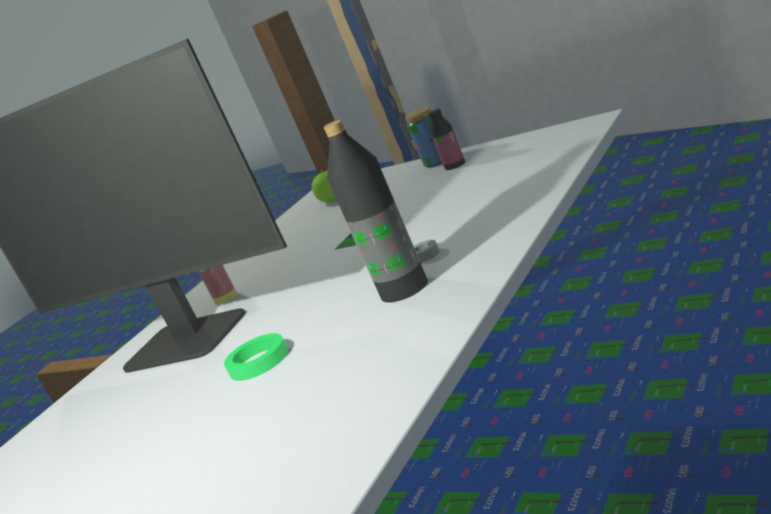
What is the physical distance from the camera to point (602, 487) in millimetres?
2194

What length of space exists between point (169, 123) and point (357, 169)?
0.34m

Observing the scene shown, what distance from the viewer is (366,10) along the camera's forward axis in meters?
5.56

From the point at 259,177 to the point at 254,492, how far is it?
6624 mm

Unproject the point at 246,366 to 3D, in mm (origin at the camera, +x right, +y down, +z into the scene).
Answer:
(-223, 177, 1391)

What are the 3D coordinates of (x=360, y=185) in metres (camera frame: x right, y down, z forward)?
(-0.040, -0.115, 1.378)

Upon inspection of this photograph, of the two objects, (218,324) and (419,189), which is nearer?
(218,324)

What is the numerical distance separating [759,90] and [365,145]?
2.96m

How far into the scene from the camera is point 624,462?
2.25m

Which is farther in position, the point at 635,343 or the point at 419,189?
the point at 635,343

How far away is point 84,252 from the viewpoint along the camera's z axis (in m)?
1.66

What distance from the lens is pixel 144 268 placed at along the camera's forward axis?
162.6cm

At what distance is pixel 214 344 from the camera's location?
158.7 cm

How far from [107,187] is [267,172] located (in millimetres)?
6103

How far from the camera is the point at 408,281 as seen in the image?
1.44 meters

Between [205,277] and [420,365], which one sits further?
[205,277]

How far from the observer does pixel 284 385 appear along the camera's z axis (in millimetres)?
1328
